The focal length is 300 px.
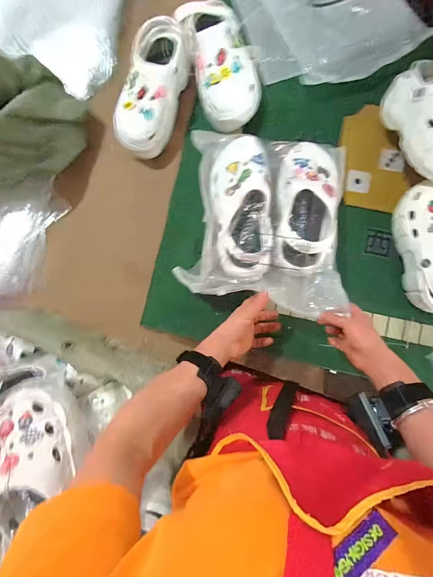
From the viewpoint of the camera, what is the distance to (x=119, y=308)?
754mm

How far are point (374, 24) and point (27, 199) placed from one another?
2.619 ft

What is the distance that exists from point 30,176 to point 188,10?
1.434 ft

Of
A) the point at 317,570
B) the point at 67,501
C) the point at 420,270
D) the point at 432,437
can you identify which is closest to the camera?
the point at 317,570

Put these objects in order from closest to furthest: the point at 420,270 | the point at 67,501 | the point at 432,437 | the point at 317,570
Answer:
the point at 317,570
the point at 67,501
the point at 432,437
the point at 420,270

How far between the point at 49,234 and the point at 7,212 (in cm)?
8.5

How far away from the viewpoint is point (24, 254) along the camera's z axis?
0.632 metres

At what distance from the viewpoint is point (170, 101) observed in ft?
1.985

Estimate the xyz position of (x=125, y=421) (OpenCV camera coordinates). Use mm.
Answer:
(-95, 139, 314)

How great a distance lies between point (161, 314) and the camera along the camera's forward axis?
2.027ft

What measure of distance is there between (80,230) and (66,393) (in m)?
0.367

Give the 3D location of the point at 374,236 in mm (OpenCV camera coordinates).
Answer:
(316, -104, 598)

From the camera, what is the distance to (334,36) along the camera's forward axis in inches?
24.47

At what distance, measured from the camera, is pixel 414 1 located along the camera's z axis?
49.6 cm

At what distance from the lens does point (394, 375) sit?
1.237 feet

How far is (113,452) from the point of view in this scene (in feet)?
0.954

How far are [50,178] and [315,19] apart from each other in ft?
2.126

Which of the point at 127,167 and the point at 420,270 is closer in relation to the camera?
the point at 420,270

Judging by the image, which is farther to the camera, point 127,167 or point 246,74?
point 127,167

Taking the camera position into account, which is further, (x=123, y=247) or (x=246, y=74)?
(x=123, y=247)

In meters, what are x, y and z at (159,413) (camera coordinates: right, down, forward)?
(-0.064, 0.139, 0.331)

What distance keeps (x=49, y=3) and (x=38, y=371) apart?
0.753m

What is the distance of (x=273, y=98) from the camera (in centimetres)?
62.4
